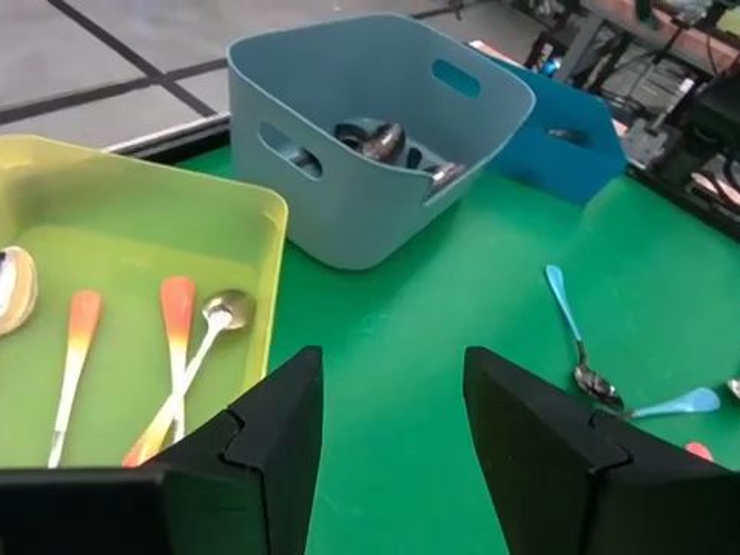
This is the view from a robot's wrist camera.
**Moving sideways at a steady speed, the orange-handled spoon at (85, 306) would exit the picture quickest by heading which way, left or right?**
Left

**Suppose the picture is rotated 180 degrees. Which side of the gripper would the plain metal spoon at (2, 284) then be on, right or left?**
Right

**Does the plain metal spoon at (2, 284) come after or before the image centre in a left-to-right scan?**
Before

